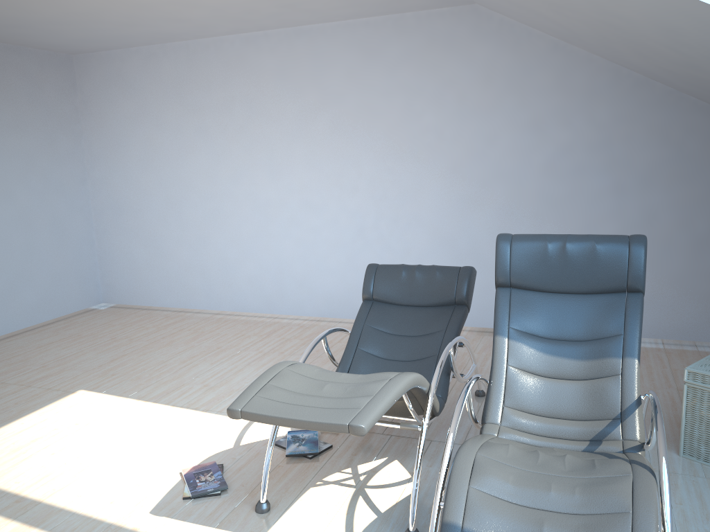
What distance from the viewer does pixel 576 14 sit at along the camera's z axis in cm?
371

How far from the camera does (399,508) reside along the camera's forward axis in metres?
3.00

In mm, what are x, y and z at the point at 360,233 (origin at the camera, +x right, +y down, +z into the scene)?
(52, -320, 6093)

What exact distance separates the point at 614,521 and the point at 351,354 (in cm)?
200

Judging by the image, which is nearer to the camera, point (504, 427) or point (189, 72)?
point (504, 427)

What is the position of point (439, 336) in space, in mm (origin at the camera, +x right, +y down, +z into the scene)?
(515, 427, 3729)

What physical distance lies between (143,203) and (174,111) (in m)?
1.12

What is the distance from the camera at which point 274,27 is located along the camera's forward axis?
593cm

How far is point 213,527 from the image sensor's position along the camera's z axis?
9.51 feet

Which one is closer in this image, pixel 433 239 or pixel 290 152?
pixel 433 239

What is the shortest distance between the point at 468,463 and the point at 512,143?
372cm

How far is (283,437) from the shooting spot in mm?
3799

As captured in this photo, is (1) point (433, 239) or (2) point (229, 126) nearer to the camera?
(1) point (433, 239)

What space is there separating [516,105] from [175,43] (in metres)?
3.60

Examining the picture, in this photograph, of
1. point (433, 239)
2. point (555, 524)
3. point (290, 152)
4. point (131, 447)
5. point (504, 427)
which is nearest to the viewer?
point (555, 524)

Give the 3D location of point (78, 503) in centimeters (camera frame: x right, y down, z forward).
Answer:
(-142, 122, 315)

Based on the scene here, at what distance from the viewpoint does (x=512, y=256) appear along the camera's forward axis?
3213mm

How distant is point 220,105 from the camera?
6.40 meters

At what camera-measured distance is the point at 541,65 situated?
17.1 ft

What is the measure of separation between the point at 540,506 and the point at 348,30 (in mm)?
4795

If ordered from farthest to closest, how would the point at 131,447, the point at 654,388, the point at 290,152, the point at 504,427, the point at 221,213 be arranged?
the point at 221,213 > the point at 290,152 > the point at 654,388 > the point at 131,447 > the point at 504,427

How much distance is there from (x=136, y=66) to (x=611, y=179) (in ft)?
16.4

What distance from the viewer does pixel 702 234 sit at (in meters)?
5.00
